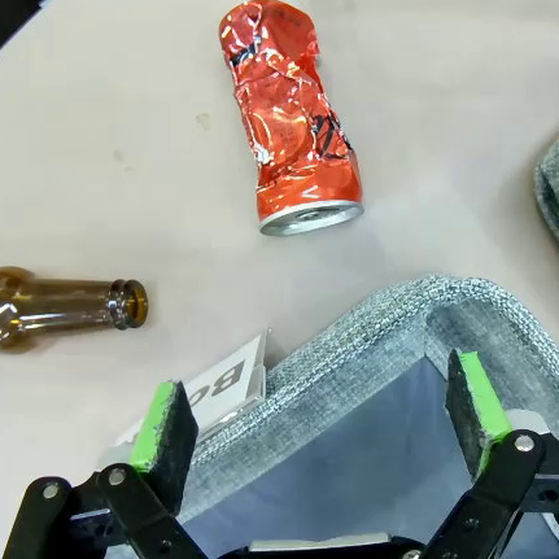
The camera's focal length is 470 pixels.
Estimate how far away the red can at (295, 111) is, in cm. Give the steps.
Physical size ≈ 4.3 cm
Opposite edges: (243, 123), (328, 105)
Size in the image = √((328 - 243)² + (123 - 105)²) = 87 px
Depth = focal length × physical size / size in the image = 470 × 4.3 / 87 = 23.2 cm
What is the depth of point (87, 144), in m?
0.282
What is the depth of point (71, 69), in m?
0.291
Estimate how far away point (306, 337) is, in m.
0.248
